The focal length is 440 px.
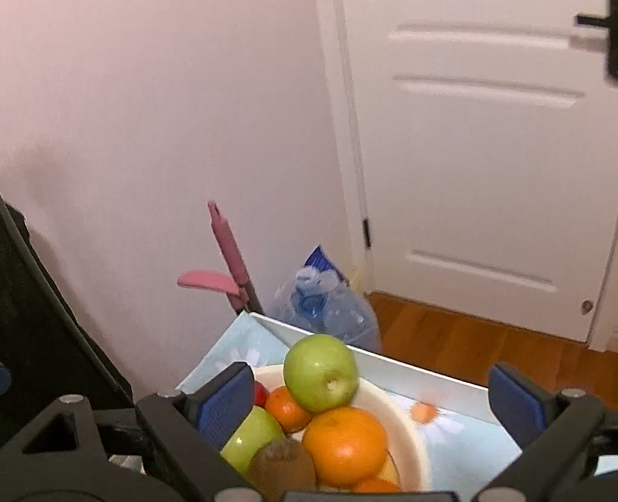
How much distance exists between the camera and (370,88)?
3.880ft

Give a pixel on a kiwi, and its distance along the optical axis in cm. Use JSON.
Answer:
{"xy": [282, 467], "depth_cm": 23.6}

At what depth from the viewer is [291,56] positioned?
1085 mm

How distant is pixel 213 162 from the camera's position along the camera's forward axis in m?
0.965

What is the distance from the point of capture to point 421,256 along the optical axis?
141.1 centimetres

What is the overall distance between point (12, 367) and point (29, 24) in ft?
1.656

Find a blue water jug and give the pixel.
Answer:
[326,308]

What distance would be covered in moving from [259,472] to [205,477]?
0.199 m

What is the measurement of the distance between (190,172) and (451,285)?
911 mm

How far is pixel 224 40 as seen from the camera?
894mm

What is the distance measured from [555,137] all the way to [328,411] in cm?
96.1

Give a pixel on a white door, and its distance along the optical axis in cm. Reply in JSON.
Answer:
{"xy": [483, 133], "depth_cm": 106.5}

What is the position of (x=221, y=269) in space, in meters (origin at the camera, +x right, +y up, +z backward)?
(-0.209, -0.042, -1.054)

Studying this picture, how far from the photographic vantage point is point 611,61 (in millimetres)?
759

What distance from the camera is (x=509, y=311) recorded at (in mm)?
1333

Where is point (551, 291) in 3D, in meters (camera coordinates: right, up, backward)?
(0.718, -0.119, -1.196)

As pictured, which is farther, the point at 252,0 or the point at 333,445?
the point at 252,0

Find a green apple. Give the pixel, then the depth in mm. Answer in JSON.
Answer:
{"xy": [321, 371], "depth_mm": 291}

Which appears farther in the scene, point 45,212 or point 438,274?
point 438,274

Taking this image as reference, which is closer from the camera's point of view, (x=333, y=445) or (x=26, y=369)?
(x=333, y=445)

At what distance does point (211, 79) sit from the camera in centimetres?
89.5
